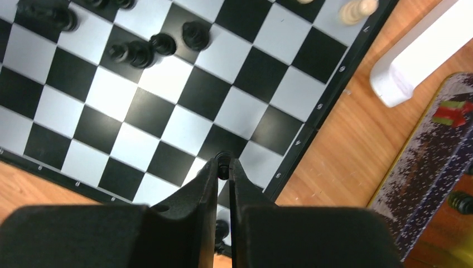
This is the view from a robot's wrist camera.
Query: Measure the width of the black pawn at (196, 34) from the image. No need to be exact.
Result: Roughly 2 cm
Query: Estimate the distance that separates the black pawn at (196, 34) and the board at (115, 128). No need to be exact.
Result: Roughly 10 cm
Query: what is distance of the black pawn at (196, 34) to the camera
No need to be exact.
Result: Roughly 17 cm
